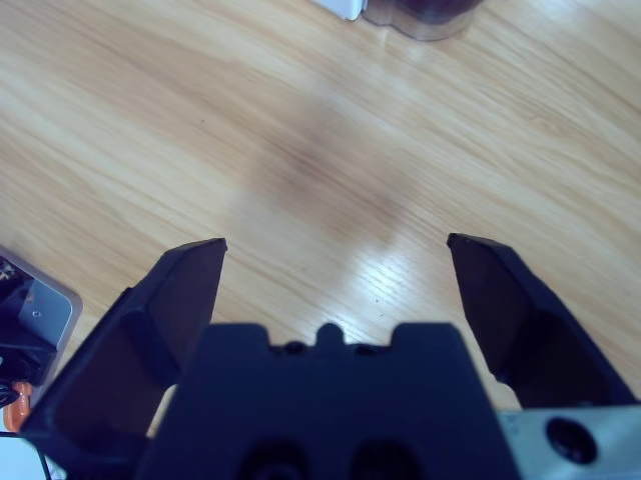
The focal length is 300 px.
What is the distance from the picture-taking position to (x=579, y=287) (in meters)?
0.211

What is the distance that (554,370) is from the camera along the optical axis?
0.069 m

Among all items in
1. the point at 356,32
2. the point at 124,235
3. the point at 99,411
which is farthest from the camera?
the point at 124,235

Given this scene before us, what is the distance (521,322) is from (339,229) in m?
0.149

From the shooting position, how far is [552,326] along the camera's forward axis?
0.223ft

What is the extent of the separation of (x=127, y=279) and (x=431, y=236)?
0.744 ft

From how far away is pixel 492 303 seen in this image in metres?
0.090

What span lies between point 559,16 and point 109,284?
1.216 ft

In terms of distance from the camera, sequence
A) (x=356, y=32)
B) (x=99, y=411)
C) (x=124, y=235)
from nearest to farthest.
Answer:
(x=99, y=411)
(x=356, y=32)
(x=124, y=235)

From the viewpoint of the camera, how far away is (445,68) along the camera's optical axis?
19.8 centimetres

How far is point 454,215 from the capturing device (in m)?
0.209

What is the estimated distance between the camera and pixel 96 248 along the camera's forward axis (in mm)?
222

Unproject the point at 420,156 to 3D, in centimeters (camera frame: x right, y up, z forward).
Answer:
(6.3, 6.8, 20.6)

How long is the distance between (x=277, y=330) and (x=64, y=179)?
194 millimetres

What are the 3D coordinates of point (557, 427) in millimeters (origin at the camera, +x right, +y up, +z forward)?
(37, -28, 47)

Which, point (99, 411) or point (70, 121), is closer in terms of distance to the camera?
point (99, 411)

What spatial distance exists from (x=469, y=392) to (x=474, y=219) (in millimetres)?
189

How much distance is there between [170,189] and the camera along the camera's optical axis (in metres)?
0.215

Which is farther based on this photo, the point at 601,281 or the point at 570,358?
the point at 601,281

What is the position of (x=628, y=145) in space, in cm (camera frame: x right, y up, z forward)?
(20.7, 7.6, 19.8)

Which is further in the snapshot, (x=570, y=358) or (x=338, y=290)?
(x=338, y=290)

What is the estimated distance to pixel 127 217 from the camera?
0.219m

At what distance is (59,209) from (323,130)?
0.205m
